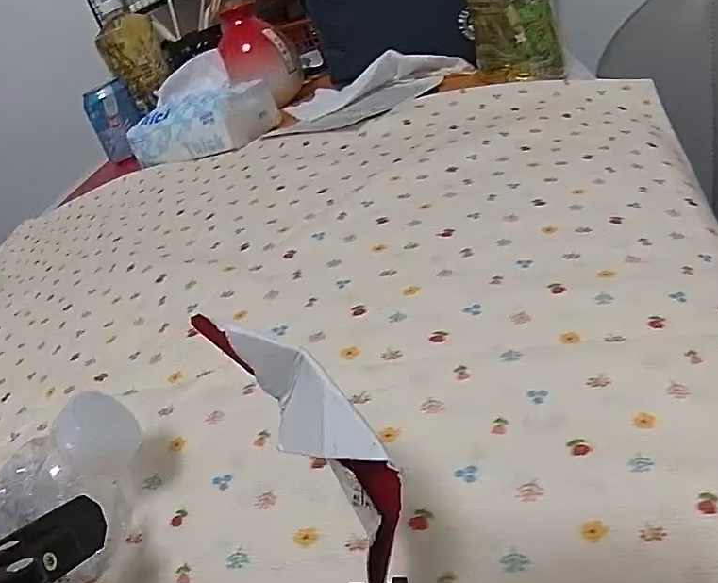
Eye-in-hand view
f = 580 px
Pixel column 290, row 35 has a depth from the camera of 0.794 meters.
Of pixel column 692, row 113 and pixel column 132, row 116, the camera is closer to pixel column 692, row 113.
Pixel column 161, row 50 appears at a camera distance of 0.790 meters.
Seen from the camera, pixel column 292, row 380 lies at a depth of 0.125 meters.
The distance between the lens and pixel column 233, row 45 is 0.637 meters.
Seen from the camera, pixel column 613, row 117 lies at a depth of 0.415 meters.
